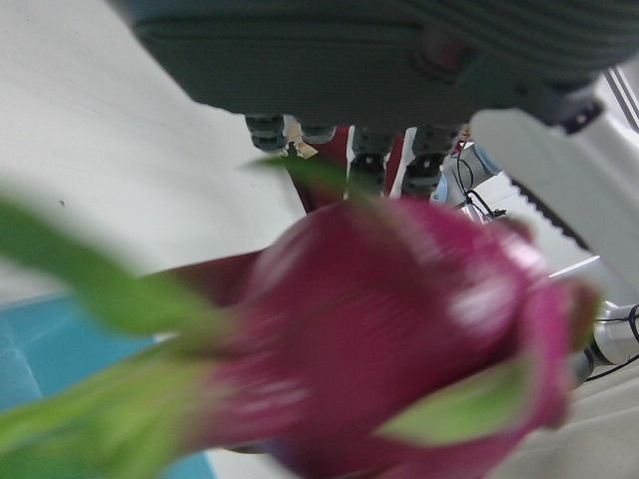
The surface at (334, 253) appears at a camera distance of 0.10 metres.
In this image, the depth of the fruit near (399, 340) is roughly 0.09 metres.
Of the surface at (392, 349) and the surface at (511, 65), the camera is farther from the surface at (392, 349).
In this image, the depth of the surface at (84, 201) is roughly 0.48 metres.
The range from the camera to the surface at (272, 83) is 0.09 metres.
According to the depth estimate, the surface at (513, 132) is 0.08 metres from the camera.
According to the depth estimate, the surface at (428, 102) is 0.09 metres from the camera.
